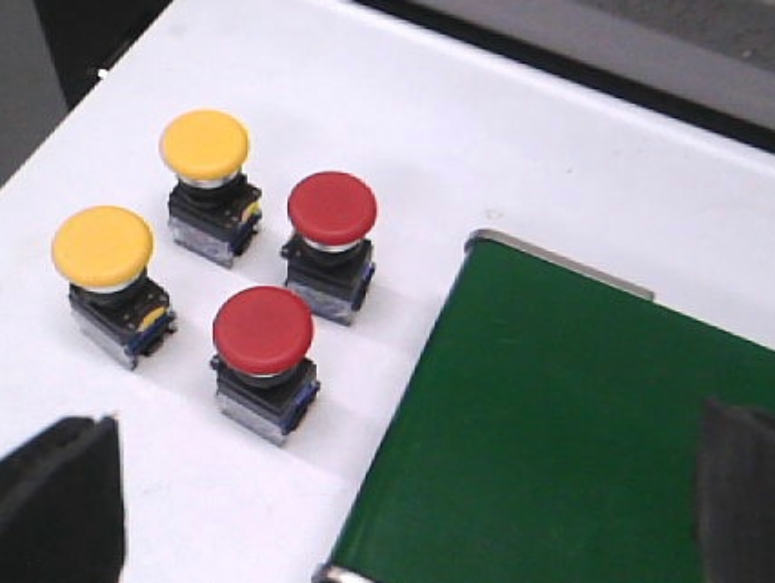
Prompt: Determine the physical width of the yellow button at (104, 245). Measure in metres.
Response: 0.038 metres wide.

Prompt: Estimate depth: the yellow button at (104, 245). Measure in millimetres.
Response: Its depth is about 352 millimetres.

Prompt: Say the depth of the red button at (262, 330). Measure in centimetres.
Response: Somewhere near 33.7 centimetres.

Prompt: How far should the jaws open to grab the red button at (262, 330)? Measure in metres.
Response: It's about 0.037 metres across.

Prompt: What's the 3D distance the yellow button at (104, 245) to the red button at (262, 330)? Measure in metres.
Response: Roughly 0.073 metres.

